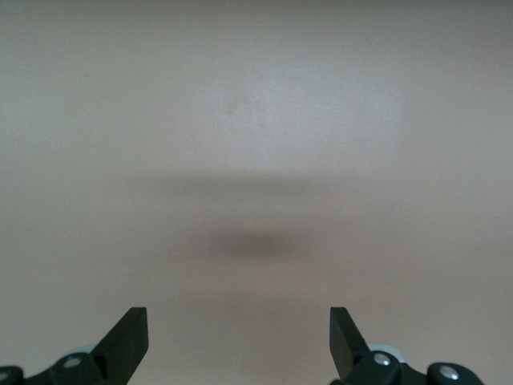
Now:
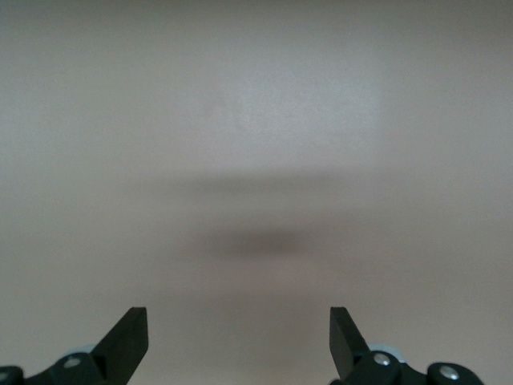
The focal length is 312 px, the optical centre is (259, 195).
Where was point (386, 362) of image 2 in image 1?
on the gripper
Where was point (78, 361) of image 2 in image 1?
on the gripper
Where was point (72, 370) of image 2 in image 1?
on the gripper
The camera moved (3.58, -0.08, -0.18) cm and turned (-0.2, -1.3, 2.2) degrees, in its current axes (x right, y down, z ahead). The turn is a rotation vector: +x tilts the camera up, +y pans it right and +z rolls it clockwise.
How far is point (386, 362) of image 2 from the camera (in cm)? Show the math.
Same point in image 1: it moves with the camera, so can't triangulate
Estimated depth ≈ 10.1 cm
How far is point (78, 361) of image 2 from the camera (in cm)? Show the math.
Same point in image 1: it moves with the camera, so can't triangulate
Estimated depth ≈ 10.4 cm
